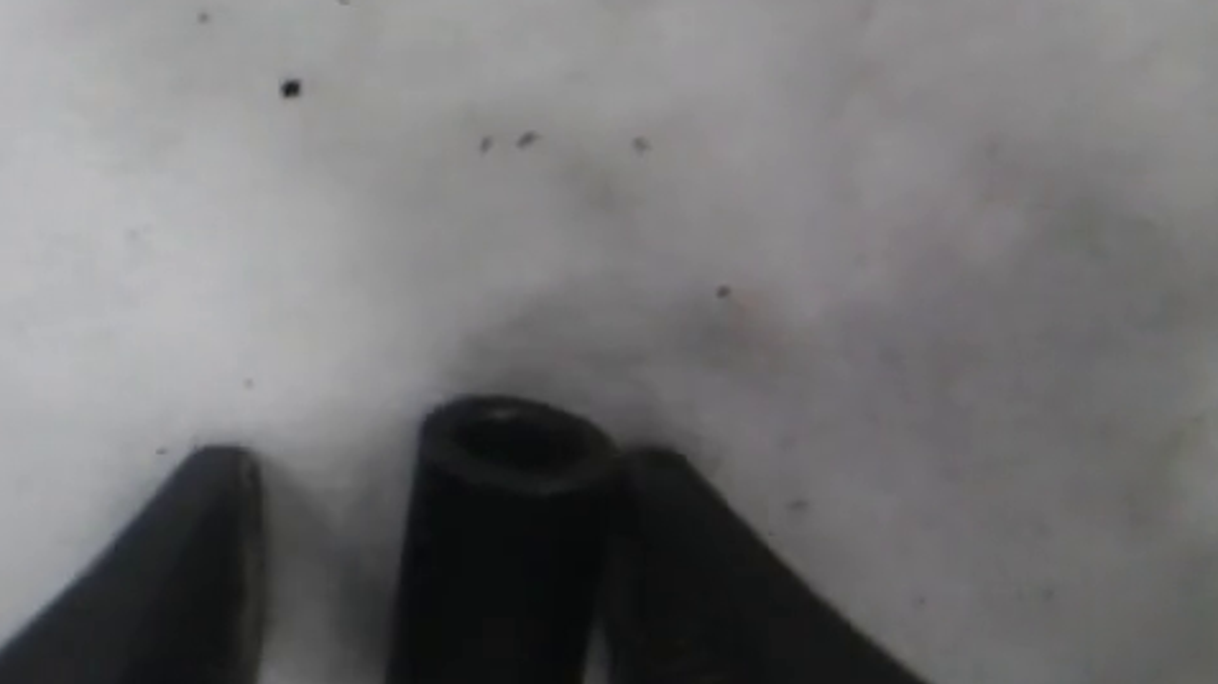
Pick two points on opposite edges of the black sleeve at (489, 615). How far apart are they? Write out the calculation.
Physical size ~ 1.7 cm
Opposite edges: (393, 601), (590, 630)
Size in the image = sqrt((590 - 393)**2 + (630 - 601)**2) = 199 px
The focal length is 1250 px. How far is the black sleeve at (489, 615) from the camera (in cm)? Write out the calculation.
Distance from the camera = focal length * physical size / size in the image = 1250 * 1.7 / 199 = 10.7 cm
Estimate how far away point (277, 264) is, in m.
0.11
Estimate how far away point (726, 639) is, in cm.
8.4
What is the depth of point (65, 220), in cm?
11.0
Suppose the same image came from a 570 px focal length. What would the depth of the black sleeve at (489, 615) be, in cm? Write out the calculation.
Distance from the camera = focal length * physical size / size in the image = 570 * 1.7 / 199 = 4.9 cm
